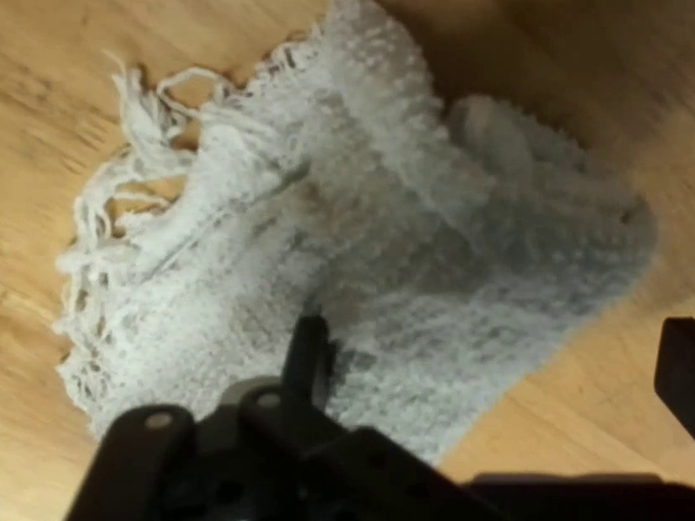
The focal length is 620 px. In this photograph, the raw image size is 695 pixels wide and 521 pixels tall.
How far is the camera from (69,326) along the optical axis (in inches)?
7.82

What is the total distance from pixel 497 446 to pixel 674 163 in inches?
4.75

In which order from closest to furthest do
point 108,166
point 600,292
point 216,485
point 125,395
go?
1. point 216,485
2. point 600,292
3. point 108,166
4. point 125,395

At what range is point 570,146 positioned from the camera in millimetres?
141

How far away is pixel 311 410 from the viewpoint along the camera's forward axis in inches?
4.43

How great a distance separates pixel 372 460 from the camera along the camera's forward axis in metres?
0.09

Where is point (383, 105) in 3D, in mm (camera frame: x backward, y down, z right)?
(-131, -33, 8)

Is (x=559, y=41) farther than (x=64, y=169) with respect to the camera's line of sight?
No

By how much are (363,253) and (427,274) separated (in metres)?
0.02

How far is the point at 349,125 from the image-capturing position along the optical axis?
13.9cm

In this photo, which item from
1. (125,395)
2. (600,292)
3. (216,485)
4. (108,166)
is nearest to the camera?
(216,485)

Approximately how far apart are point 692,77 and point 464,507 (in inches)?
4.31

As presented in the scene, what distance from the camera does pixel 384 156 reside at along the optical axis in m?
0.14

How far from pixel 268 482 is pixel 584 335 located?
0.369 ft

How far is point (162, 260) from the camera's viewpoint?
17.3 cm

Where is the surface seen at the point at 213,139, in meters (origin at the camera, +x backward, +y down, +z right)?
(-0.149, -0.029, -0.032)

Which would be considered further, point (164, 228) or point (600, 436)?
point (600, 436)

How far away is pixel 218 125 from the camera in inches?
5.78

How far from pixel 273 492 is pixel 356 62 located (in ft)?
0.29

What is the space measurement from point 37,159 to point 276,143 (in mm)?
64

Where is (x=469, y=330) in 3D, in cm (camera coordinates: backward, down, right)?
(-14.4, 1.7, 2.9)

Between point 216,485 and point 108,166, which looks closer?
point 216,485

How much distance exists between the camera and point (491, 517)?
7.6 cm
